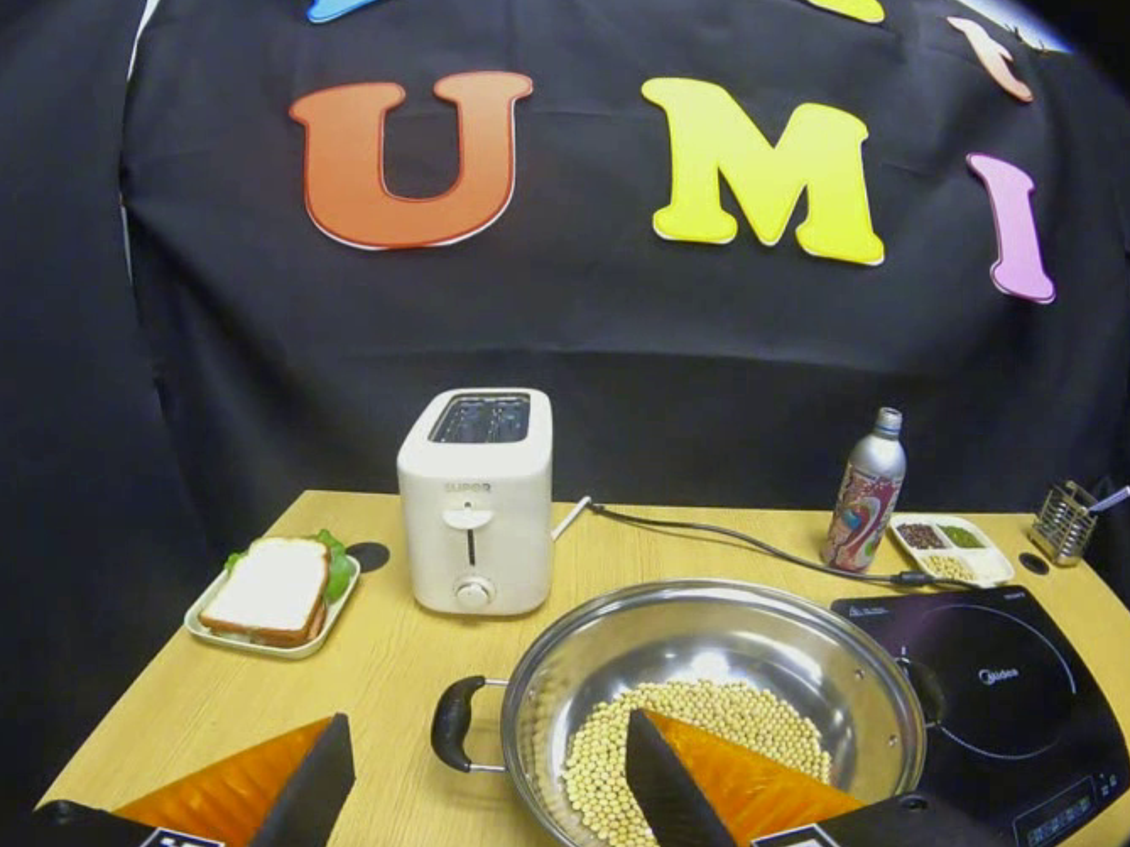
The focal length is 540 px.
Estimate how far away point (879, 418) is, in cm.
42.0
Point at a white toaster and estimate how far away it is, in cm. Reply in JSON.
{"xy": [473, 497], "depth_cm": 39.0}
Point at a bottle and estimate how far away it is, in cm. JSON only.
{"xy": [867, 472], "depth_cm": 42.5}
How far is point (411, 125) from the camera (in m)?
0.509
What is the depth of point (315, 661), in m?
0.396
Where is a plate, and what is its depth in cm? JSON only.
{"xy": [274, 651], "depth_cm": 38.7}
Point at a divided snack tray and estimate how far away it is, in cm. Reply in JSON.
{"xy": [950, 548], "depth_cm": 45.7}
